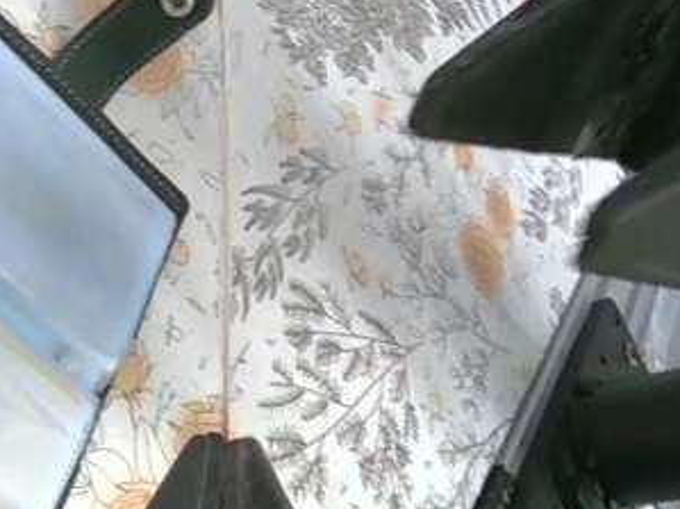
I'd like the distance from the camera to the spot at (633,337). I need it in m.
~0.589 m

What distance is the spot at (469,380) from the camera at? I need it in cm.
~44.2 cm

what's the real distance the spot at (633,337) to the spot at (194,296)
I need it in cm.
~35.0 cm

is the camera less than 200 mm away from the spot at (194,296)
No

